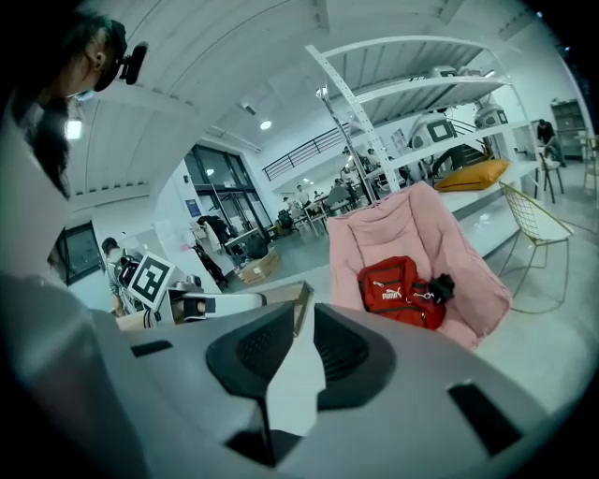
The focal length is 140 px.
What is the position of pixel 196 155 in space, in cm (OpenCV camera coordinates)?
(-362.2, -272.8, 372.7)

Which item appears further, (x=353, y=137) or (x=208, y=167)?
(x=208, y=167)

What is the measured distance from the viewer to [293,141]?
5.574 meters

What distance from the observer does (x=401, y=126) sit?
311.2 cm

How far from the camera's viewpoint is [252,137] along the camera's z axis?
5359 millimetres

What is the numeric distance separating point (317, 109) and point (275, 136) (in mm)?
2232

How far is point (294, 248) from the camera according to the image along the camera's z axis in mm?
3096

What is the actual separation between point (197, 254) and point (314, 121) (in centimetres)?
658.9

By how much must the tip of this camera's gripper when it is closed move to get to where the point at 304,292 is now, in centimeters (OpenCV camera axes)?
(2.7, 60.9, 148.3)

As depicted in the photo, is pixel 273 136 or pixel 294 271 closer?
pixel 294 271

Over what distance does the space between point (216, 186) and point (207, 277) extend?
10.641 feet

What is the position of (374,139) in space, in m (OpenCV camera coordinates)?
(0.384, -0.514, 0.620)

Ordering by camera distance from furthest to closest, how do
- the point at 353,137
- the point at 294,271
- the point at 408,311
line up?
the point at 294,271 → the point at 353,137 → the point at 408,311

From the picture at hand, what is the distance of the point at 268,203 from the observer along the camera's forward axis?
605.7cm

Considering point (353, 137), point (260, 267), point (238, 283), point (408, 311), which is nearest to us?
point (408, 311)

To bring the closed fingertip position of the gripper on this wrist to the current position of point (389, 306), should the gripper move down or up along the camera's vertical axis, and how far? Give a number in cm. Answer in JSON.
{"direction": "down", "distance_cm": 20.6}

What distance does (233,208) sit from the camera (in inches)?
183.04

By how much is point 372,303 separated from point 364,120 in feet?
2.931

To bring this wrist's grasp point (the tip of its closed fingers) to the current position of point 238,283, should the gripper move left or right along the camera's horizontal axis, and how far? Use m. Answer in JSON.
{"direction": "left", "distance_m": 1.220}

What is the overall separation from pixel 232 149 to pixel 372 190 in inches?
243.97

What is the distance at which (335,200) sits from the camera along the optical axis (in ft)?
8.282

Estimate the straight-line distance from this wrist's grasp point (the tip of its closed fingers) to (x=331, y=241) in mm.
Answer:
698

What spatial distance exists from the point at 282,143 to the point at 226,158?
2535 millimetres

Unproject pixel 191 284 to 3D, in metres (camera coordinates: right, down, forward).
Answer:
(-0.171, 0.075, 0.177)

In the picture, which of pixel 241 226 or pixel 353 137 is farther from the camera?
pixel 241 226

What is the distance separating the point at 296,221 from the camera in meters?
5.072

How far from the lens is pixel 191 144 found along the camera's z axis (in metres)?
1.575
